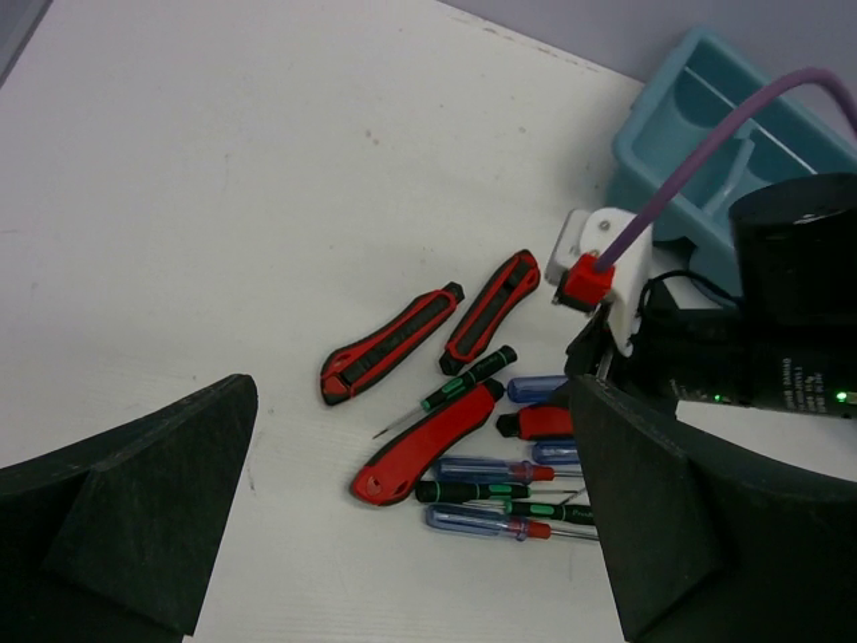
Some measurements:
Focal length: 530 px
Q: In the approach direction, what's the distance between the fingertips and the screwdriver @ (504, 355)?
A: 19cm
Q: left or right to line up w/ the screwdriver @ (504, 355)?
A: Right
